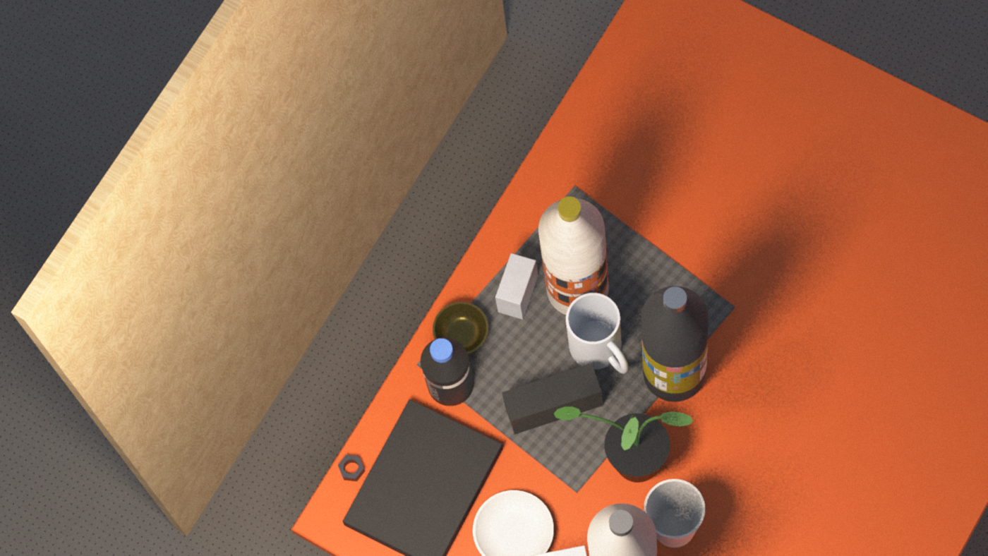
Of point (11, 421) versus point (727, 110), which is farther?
point (11, 421)

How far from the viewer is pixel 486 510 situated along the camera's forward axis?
3.410m

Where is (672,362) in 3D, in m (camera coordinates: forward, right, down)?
(3.290, 0.235, 0.111)

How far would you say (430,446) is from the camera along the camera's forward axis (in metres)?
3.435

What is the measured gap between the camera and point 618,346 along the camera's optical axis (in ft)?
11.332

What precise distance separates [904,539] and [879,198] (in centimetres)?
49.7

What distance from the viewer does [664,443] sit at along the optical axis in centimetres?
335.8

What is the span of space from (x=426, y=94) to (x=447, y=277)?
32.3cm

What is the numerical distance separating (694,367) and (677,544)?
24.0cm

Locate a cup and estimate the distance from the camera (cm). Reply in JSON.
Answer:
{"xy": [675, 511], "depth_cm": 340.3}

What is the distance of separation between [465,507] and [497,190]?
96.1 centimetres

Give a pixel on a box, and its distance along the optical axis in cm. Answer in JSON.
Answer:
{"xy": [516, 286], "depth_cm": 346.2}

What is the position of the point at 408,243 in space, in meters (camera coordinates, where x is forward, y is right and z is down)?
(4.220, -0.145, -0.058)

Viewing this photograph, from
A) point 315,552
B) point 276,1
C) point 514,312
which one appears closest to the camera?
point 276,1

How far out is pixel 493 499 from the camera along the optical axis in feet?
11.185

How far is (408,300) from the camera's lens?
4186mm

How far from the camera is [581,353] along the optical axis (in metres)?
3.430

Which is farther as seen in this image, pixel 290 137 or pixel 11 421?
pixel 11 421

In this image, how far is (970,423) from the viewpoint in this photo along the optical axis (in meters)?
3.422
